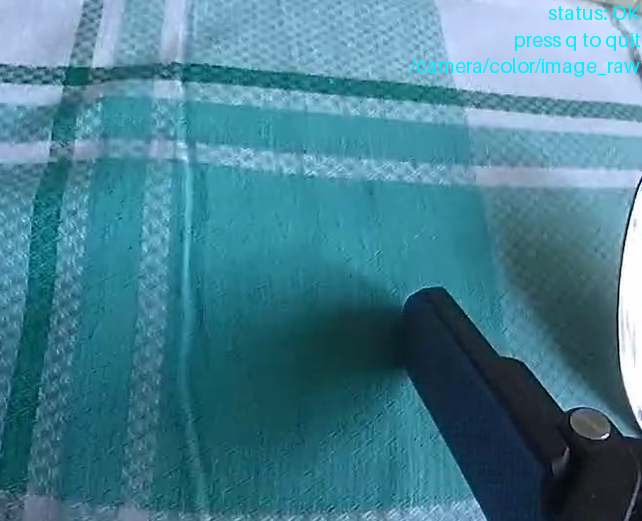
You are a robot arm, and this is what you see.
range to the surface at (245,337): 117 mm.
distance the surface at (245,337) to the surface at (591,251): 91 mm.
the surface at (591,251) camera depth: 147 mm.
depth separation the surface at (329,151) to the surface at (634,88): 40 mm.
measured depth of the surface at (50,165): 119 mm.
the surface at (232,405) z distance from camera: 111 mm.
